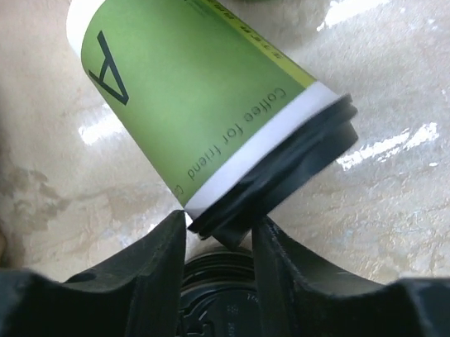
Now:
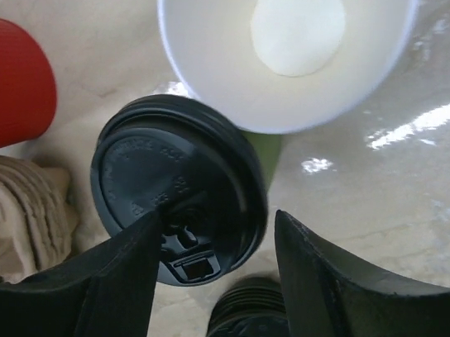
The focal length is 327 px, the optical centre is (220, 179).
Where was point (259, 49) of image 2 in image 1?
out of view
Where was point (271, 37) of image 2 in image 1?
out of view
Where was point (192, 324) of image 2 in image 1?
hidden
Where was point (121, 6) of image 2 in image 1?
out of view
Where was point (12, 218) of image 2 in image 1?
out of view
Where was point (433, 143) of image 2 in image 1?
out of view
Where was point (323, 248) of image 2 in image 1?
on the gripper
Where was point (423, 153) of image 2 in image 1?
out of view
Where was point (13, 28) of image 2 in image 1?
out of view
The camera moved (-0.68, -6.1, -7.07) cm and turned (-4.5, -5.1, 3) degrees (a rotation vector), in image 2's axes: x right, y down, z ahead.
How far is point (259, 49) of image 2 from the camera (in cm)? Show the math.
Match in image 1: out of view, so can't triangulate
Depth by eye ≈ 21.6 cm
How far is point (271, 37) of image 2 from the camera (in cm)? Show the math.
Match in image 1: out of view, so can't triangulate
Depth by eye ≈ 21.1 cm
